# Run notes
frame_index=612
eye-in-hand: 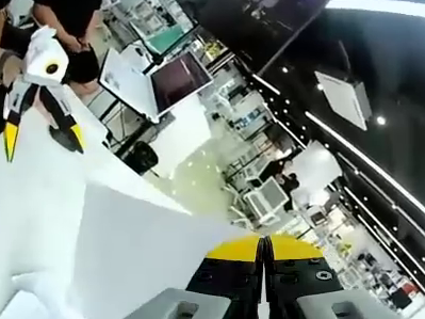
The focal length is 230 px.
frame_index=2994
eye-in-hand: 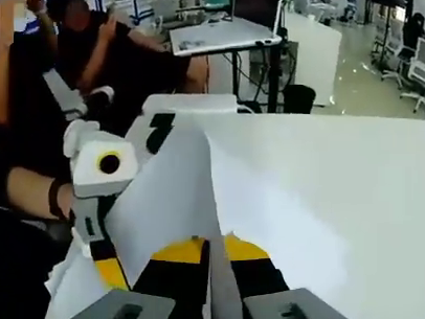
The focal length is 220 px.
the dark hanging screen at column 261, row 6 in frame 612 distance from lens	0.64 m
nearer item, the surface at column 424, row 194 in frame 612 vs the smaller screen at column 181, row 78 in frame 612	The smaller screen at column 181, row 78 in frame 612
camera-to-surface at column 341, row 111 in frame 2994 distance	1.98 m
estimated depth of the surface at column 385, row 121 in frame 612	2.41 m
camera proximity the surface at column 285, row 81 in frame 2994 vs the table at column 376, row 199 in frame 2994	The table at column 376, row 199 in frame 2994
